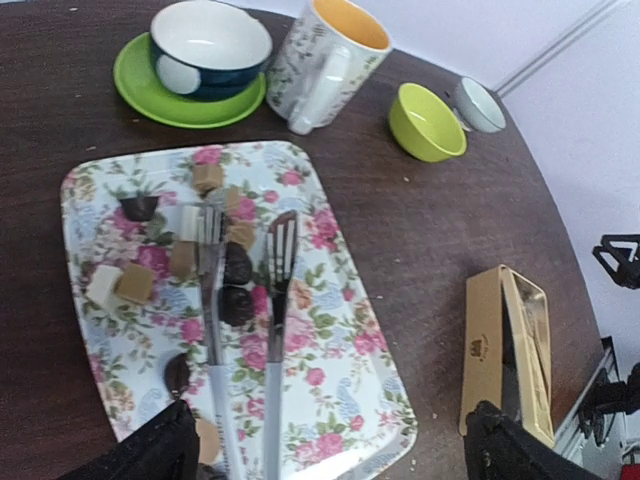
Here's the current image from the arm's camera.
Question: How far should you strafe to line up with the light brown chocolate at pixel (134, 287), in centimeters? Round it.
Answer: Left 13cm.

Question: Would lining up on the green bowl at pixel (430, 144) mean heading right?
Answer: Yes.

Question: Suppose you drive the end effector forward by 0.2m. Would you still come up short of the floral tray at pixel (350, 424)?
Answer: No.

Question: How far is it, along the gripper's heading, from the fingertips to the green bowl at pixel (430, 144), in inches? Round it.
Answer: 13in.

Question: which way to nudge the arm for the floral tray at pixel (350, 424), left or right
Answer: Right.

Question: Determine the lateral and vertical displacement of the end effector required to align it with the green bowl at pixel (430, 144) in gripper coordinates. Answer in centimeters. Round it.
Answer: Right 11cm, up 5cm.

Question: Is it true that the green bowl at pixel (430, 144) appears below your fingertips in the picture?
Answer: No.

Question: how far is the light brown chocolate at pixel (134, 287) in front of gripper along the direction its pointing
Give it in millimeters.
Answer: 98mm.

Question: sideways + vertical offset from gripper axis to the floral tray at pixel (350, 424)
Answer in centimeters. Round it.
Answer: Right 1cm, down 14cm.

